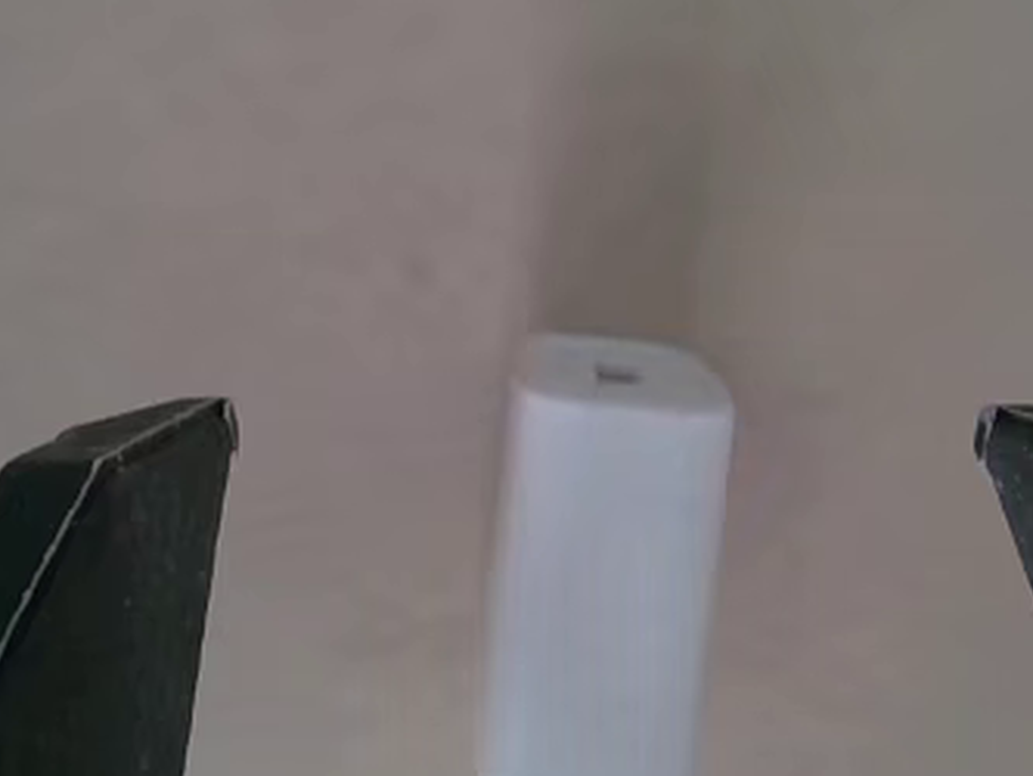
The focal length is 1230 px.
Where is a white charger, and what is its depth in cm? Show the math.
Location: (612, 578)
Edges: (487, 599), (709, 624)
Size in pixels = √((709 − 487)² + (624 − 599)²) = 223 px
True size ≈ 2.3 cm
Distance from the camera = focal length × true size / size in pixels = 1230 × 2.3 / 223 = 12.7 cm
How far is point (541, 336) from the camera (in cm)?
15.4
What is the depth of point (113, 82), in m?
0.150
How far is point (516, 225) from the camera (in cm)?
15.5
